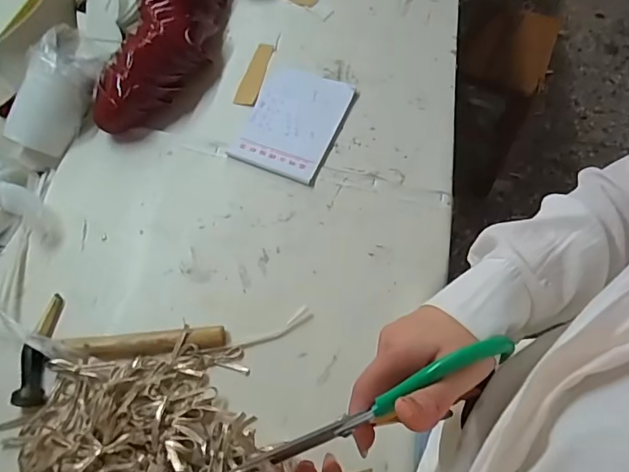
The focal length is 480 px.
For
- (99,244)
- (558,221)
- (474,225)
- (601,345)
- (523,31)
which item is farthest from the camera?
(474,225)

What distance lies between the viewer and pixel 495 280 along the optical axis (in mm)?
318

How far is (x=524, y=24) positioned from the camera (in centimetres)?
133.0

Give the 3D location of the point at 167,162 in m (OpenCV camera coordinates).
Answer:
(-0.233, -0.117, 0.768)

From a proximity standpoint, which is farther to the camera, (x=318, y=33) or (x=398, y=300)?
(x=318, y=33)

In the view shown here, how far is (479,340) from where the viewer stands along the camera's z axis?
0.301m

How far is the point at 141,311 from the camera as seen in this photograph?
0.649m

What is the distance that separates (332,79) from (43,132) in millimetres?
477

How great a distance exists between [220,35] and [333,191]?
415 millimetres

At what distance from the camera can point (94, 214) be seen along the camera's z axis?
723 mm

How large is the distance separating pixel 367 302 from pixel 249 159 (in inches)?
11.67

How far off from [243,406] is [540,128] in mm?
1589

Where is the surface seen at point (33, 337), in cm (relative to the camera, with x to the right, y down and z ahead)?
(-34.2, 12.4, 60.2)

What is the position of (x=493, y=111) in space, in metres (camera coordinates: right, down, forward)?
(0.654, -0.456, 1.728)

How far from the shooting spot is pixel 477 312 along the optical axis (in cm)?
30.9

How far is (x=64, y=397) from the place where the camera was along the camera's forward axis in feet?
1.941

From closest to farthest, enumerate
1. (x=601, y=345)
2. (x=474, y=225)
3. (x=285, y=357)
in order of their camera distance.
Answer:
(x=601, y=345)
(x=285, y=357)
(x=474, y=225)

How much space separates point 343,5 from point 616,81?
146.4 centimetres

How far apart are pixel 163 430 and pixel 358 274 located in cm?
31.3

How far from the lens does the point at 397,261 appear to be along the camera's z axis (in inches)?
27.22

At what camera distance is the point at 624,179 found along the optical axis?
345mm

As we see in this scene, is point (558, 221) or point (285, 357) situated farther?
point (285, 357)

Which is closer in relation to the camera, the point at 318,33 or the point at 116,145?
the point at 116,145
